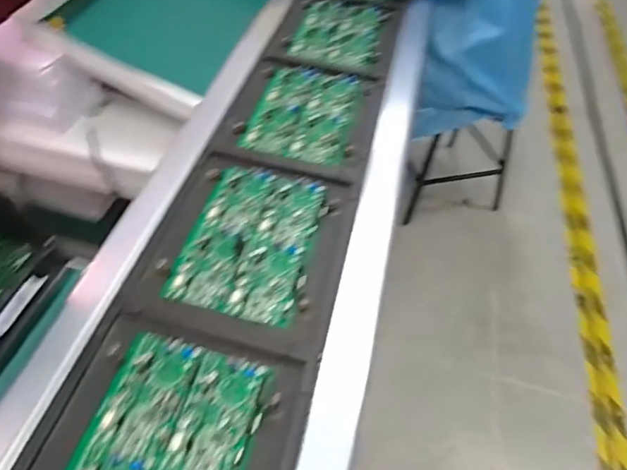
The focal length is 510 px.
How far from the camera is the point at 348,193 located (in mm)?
703

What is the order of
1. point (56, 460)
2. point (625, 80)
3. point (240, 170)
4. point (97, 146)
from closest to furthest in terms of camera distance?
1. point (56, 460)
2. point (240, 170)
3. point (97, 146)
4. point (625, 80)

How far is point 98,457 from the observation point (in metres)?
0.463

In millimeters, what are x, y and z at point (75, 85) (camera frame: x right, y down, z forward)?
(-411, -256, 830)

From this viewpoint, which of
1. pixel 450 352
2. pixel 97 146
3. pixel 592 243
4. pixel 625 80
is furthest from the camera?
pixel 625 80

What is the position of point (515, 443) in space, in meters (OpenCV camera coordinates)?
(0.471, 0.485, 1.275)

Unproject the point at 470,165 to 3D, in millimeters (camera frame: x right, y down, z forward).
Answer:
(554, -250, 1817)

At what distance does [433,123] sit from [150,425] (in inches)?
46.99

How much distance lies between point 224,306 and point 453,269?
1089 millimetres

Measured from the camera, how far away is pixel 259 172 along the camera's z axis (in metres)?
0.700

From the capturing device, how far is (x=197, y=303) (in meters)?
0.571

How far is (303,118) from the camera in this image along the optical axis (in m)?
0.780

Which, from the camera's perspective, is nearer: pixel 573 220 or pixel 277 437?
pixel 277 437

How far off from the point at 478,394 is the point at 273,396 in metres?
1.041

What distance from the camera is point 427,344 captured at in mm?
1482

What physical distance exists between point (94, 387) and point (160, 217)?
22.5 centimetres

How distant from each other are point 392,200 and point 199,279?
1.014 m

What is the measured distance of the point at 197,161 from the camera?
0.708 meters

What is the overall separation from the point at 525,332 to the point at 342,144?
0.973 m

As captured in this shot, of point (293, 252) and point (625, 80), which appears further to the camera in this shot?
point (625, 80)

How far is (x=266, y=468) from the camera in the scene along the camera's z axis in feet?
1.543

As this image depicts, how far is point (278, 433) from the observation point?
48.8 cm

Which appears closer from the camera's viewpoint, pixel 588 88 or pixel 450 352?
pixel 450 352
